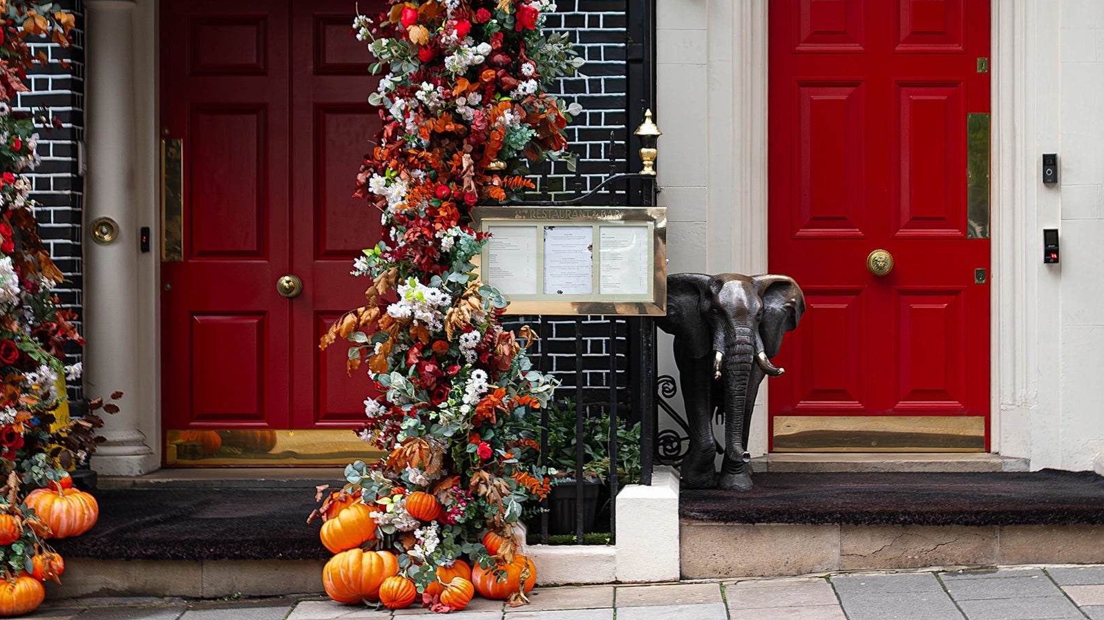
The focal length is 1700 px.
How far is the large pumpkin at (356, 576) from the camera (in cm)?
621.5
